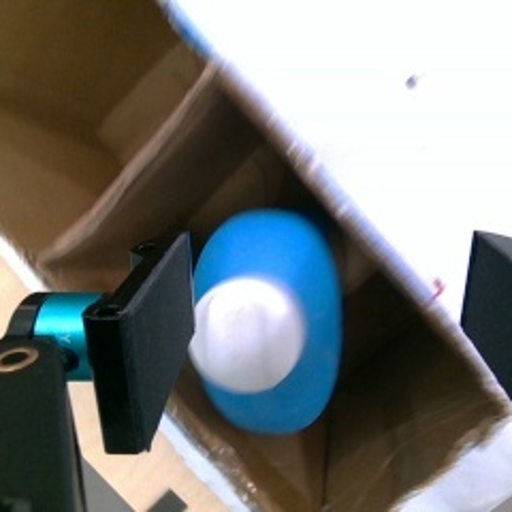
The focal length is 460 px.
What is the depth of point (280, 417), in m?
0.164
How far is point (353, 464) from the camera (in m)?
0.222
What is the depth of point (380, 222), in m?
0.311
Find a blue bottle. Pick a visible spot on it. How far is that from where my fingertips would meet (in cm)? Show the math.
Where the fingertips would meet: at (329, 287), depth ≈ 11.4 cm
Blue bottle: at (265, 340), depth ≈ 13.1 cm
Forward = object depth - fingertip depth = 13.1 - 11.4 = 1.7 cm
Right of the fingertips ≈ -1.7 cm
Down from the fingertips ≈ 1.6 cm
Total distance = √(forward² + right² + down²) = √(1.7² + (-1.7)² + 1.6²) = 2.9 cm
